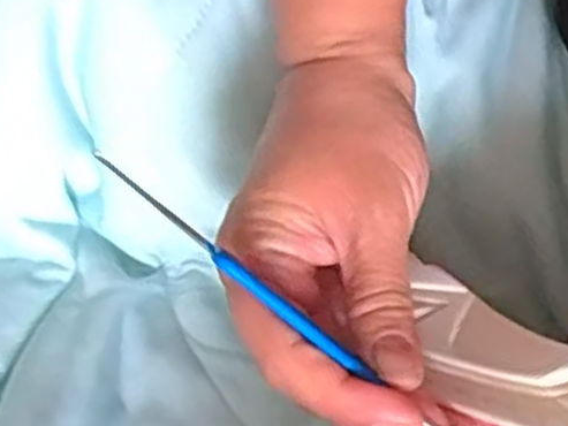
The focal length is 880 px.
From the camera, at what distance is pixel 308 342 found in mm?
249

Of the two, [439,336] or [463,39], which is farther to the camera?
[463,39]

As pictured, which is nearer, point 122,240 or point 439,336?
point 439,336

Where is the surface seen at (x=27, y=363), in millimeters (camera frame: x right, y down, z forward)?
(-98, 57, 336)

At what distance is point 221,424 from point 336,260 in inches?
4.03

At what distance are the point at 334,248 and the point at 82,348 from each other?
12.3cm

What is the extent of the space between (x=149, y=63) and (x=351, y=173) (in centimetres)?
10.8

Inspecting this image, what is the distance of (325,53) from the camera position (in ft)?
0.95

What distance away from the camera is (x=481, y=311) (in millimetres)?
284

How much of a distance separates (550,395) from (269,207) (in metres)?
0.10

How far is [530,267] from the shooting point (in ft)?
1.18

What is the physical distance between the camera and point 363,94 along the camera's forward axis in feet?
0.91

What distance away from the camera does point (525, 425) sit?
248mm

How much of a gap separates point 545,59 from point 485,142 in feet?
0.13

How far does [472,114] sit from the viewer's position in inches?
13.47

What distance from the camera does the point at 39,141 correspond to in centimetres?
35.0

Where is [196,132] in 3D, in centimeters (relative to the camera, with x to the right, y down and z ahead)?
(-3.4, -3.1, 33.9)

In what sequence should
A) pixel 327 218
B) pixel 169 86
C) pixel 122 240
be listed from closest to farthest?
1. pixel 327 218
2. pixel 169 86
3. pixel 122 240

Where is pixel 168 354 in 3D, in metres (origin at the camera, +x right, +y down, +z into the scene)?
(-0.045, 0.056, 0.349)

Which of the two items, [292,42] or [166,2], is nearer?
[292,42]

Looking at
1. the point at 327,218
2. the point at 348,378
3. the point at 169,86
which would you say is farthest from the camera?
the point at 169,86

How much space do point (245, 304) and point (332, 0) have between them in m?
0.11

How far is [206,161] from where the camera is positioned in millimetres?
343
